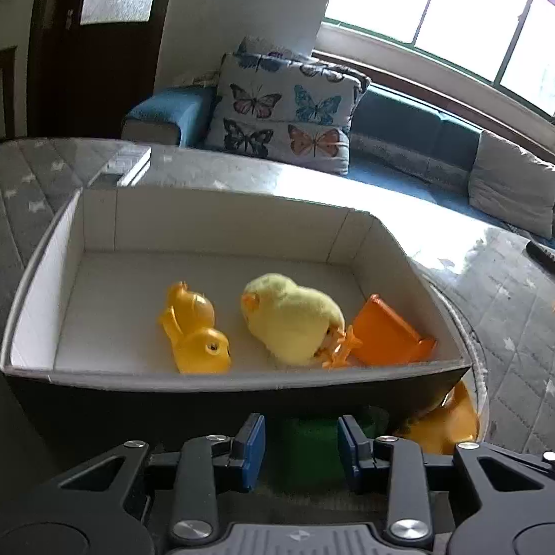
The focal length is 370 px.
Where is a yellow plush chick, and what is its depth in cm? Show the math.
Location: (292, 318)
Opposite edges: (263, 342), (315, 289)
Size in pixels = √((315 - 263)² + (342 - 289)²) = 74 px
True size ≈ 5.0 cm
Depth = focal length × true size / size in pixels = 370 × 5.0 / 74 = 25.0 cm
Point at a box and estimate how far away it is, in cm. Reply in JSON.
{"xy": [77, 286], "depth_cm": 26.4}
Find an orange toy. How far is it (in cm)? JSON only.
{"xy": [389, 340], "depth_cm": 27.0}
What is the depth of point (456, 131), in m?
1.609
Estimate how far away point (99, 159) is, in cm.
43.9
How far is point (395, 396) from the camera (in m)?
0.220
